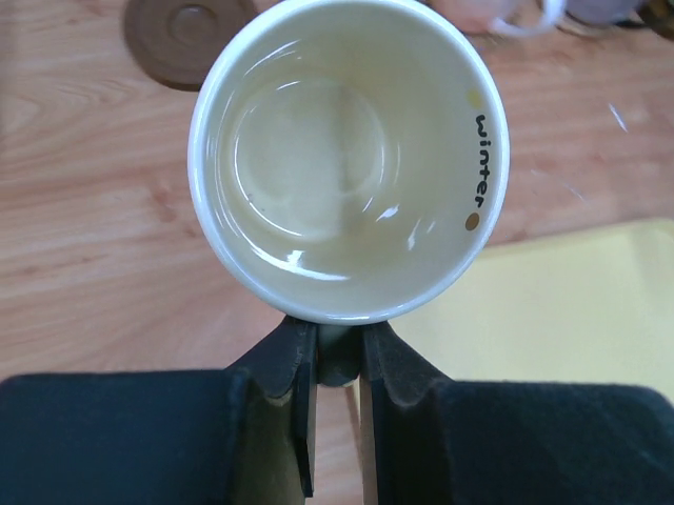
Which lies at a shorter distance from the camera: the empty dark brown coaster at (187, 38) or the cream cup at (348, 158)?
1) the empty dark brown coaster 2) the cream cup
2
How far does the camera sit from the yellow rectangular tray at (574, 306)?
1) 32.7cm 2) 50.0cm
1
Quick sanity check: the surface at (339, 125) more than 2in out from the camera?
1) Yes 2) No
1
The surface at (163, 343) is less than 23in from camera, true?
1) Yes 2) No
1
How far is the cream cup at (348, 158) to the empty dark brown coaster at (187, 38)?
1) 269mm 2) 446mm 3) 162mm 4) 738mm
1
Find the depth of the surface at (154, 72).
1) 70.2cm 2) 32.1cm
2
